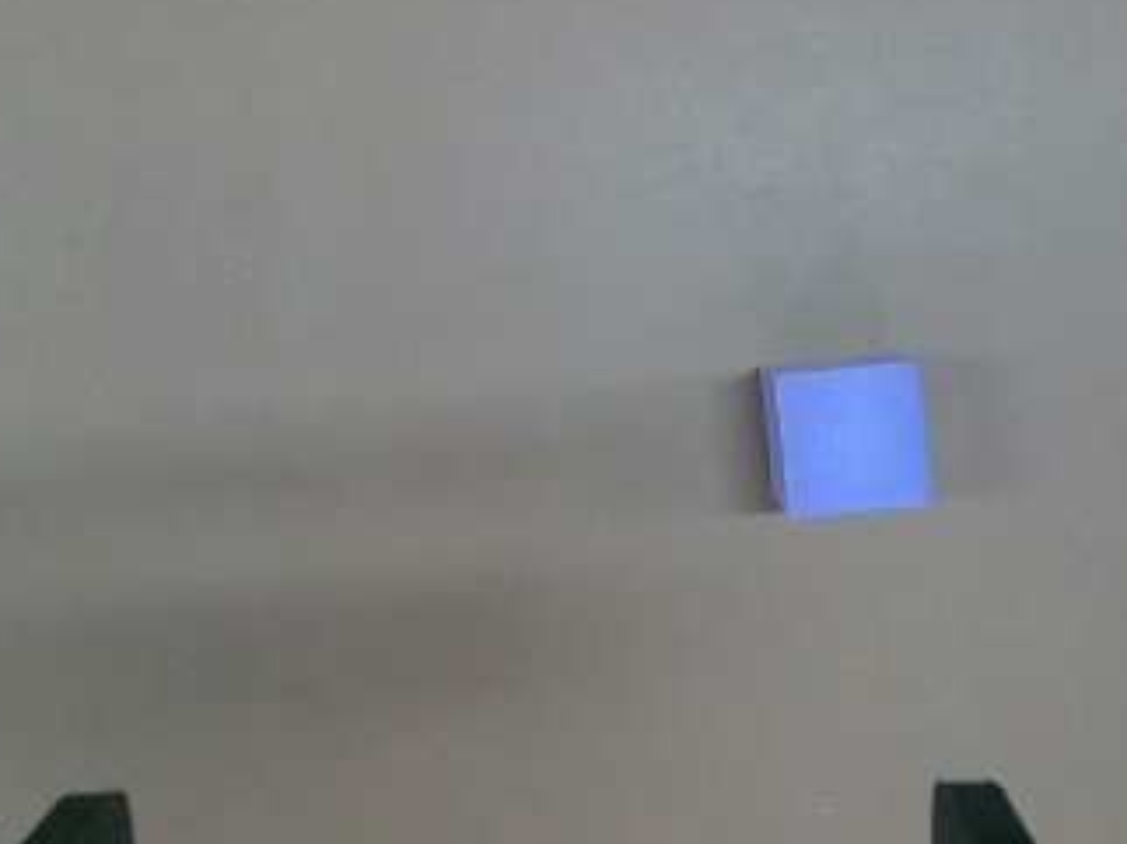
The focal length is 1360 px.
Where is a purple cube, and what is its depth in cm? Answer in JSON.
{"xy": [845, 425], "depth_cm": 55.6}
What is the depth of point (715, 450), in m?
0.616
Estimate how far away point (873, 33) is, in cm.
61.1
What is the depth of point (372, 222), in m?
0.611
